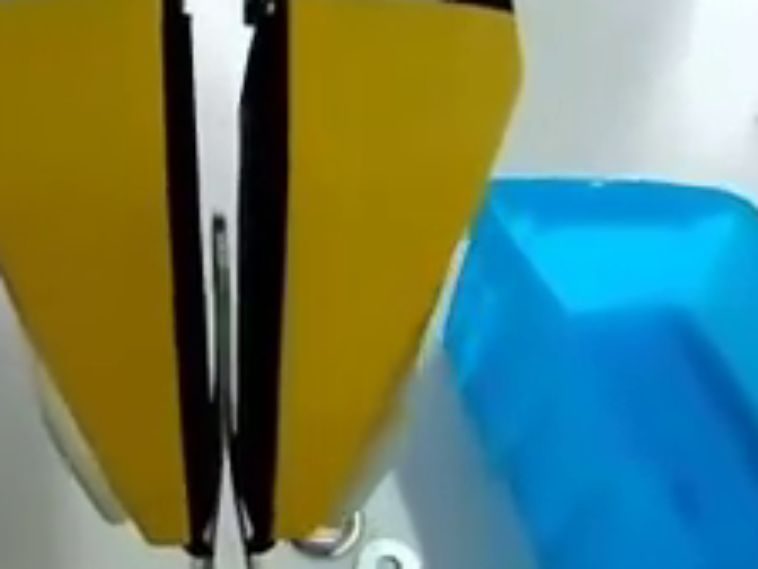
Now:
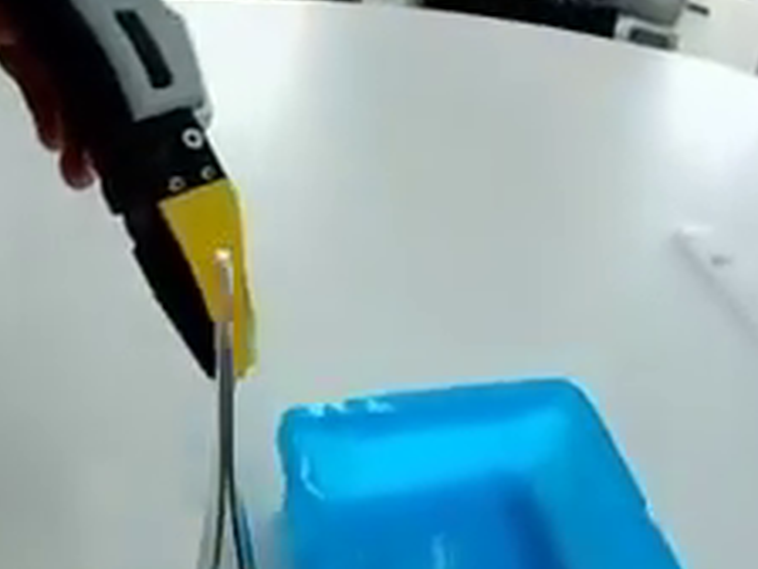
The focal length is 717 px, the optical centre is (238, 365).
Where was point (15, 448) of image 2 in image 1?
hidden
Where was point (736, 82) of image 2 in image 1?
out of view
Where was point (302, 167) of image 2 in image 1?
hidden
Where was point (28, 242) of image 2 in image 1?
hidden
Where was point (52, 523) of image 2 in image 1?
hidden
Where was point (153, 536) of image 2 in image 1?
hidden
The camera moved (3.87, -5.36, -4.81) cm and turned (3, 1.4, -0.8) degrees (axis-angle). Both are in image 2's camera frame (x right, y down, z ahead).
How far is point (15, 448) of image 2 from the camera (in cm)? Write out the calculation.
Same point in image 1: hidden, so can't triangulate
Depth ≈ 27.8 cm
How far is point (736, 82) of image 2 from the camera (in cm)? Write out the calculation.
Same point in image 1: out of view, so can't triangulate
Depth ≈ 77.8 cm
